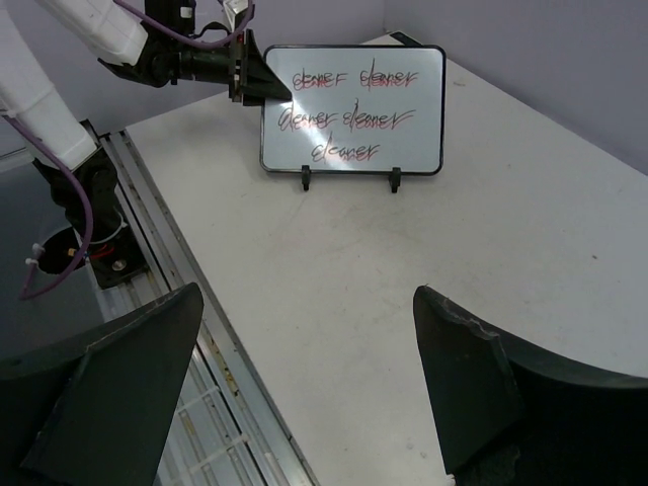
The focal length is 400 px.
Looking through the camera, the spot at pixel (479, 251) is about 0.574 meters away.
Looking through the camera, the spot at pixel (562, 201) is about 0.627 meters away.
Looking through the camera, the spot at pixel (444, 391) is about 0.114 meters away.
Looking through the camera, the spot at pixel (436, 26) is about 0.895 meters away.
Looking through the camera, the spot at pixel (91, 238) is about 0.564 meters away.
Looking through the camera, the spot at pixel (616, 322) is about 0.499 meters away.
